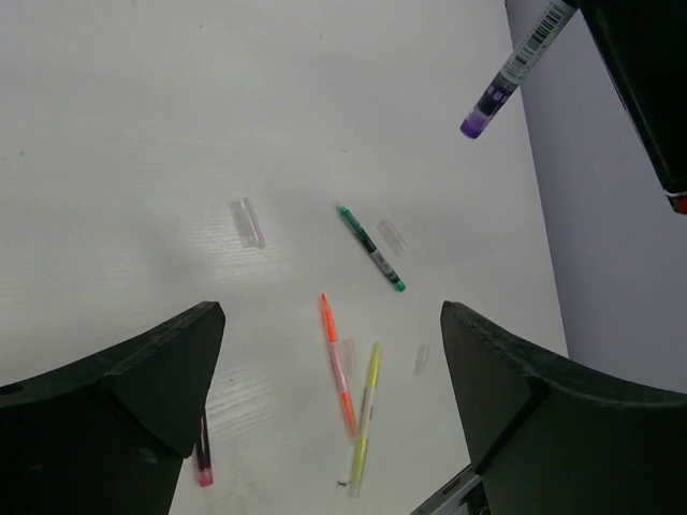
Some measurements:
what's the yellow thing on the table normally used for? It looks like a pen or marker, so it's for writing or highlighting.
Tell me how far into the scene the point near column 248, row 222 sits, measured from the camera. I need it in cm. 34.9 cm from the camera.
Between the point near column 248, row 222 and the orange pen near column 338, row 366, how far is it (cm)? Straight line: 15.5 cm.
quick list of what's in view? pens, clear tape pieces, white surface, gripper fingers
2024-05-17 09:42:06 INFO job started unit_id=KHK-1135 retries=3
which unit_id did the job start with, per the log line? The unit_id in the log line is KHK-1135.
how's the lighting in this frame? It's fairly dim and grey, but the things on the surface are still easy to make out.
